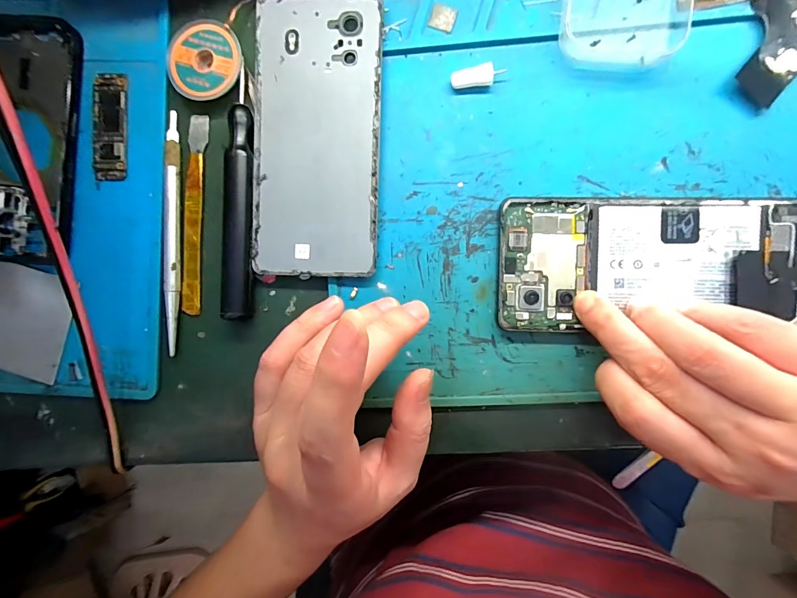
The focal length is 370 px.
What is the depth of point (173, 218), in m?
0.218
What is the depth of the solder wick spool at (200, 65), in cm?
21.4
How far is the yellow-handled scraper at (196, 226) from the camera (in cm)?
22.3
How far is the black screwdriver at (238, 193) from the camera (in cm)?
21.4
